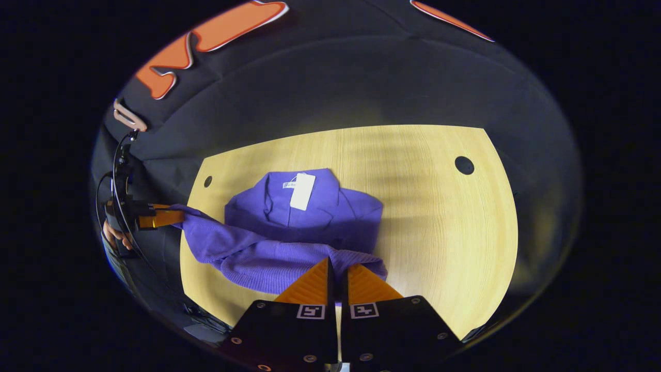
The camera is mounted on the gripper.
Q1. What's the depth of the spot at [225, 142] in this frame (cm)?
A1. 48.0

Q2. Between the spot at [336, 259] and the spot at [352, 303], what's closest to the camera?
A2. spot at [352, 303]

Q3. Camera distance of the spot at [226, 220] (cm)?
A3. 39.6

Q4. Find the depth of the spot at [415, 260]. (Unit: cm)
A4. 25.5

Q5. i need the depth for the spot at [239, 155]
(Unit: cm)
A5. 52.5

Q6. From the camera, how far is the spot at [271, 197] (cm)?
A6. 39.2

Q7. What's the distance between the spot at [352, 303] and the spot at [239, 155] (cm)?
A7. 61.2

Q8. Give me the direct distance from the spot at [336, 259] to the spot at [225, 142]. (Unit: cm)
A8. 58.1

